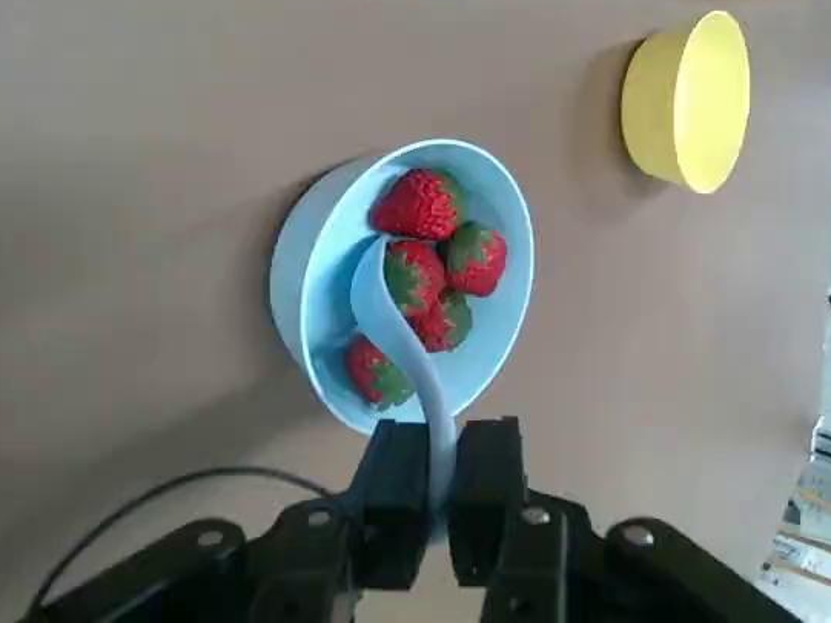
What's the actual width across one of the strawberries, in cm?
3.3 centimetres

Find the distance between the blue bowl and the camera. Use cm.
19.2 centimetres

